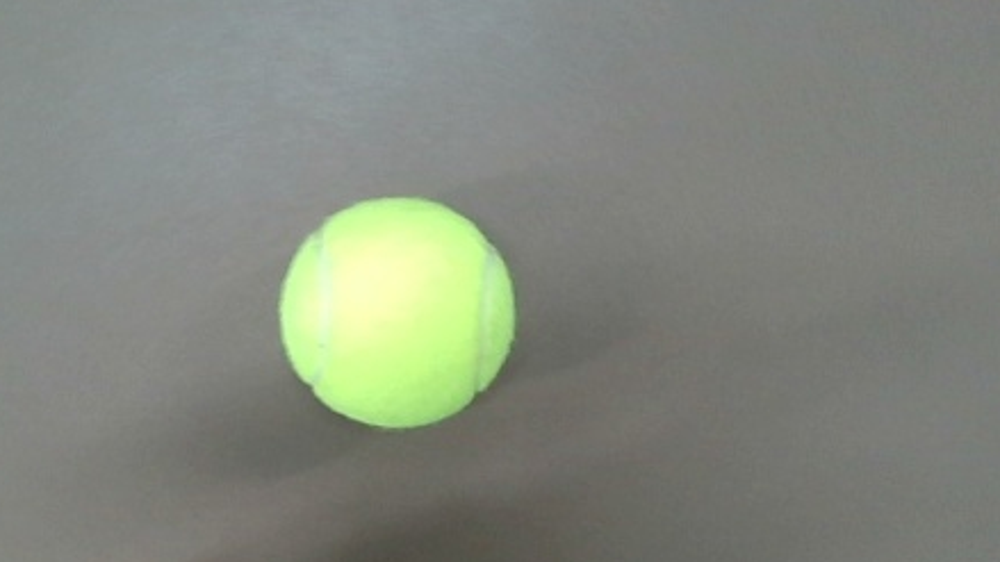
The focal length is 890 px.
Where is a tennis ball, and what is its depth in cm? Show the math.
Pixel: (397, 306)
Endpoints: (281, 312), (513, 312)
Apparent span = 513 - 281 = 232 px
Physical span: about 5.5 cm
Distance from the camera = focal length * physical span / apparent span = 890 * 5.5 / 232 = 21.1 cm
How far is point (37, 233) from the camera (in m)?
0.265
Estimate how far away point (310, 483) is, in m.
0.279
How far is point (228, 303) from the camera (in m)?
0.268
